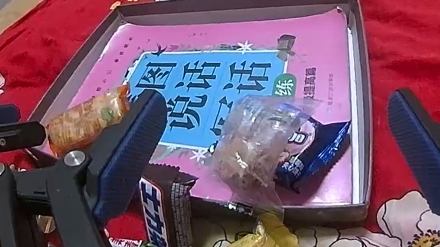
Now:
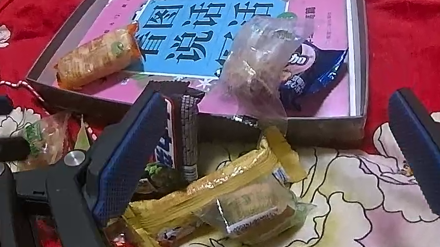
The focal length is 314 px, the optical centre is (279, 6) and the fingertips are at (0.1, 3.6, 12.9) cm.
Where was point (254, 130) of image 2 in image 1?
[249, 216]
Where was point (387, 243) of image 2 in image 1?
out of view
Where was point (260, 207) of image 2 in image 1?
out of view
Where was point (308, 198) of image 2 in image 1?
out of view
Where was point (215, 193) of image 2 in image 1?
out of view
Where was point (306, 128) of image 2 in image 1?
[305, 214]
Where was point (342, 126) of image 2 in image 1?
[344, 213]
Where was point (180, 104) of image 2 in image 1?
[170, 192]
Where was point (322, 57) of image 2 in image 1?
[322, 133]
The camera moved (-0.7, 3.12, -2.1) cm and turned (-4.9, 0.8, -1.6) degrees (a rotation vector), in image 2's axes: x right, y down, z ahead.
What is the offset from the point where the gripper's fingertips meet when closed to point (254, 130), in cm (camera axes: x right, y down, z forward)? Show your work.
In image 1: (249, 216)
Lens distortion: too large to triangulate
Depth ≈ 18.5 cm
Right of the camera ≈ -1.6 cm
Down from the camera ≈ 7.7 cm
Offset = (right, down, depth) - fingertips = (-1.6, 7.7, 18.5) - (0.1, 3.6, 12.9) = (-1.7, 4.1, 5.6) cm
Between the fingers? no
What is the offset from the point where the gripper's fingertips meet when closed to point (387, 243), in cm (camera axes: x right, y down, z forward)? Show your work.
In image 1: out of view, so can't triangulate
Depth ≈ 12.3 cm
Right of the camera ≈ 5.7 cm
Down from the camera ≈ 12.6 cm
Offset = (right, down, depth) - fingertips = (5.7, 12.6, 12.3) - (0.1, 3.6, 12.9) = (5.6, 9.0, -0.6) cm
Between the fingers? no
